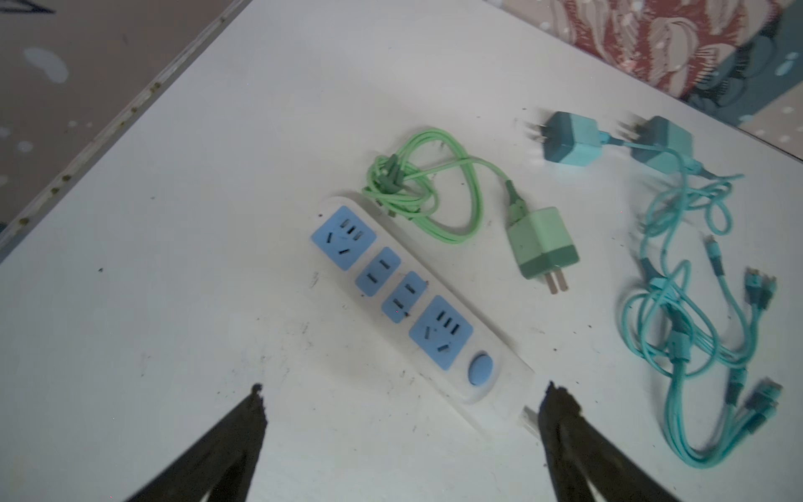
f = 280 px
Input: Keeping the gripper fixed, which way in the image must the green charger at pixel x=545, y=243 be moved to line up with it: left or right?
Output: Left
Input: Estimate from the photo: is the white power strip at pixel x=491, y=347 more than 6.7 cm from the gripper's fingertips in a straight line?
Output: Yes
Input: Would the gripper's fingertips be short of the green charger at pixel x=545, y=243 after a 8.2 cm push forward?
Output: Yes
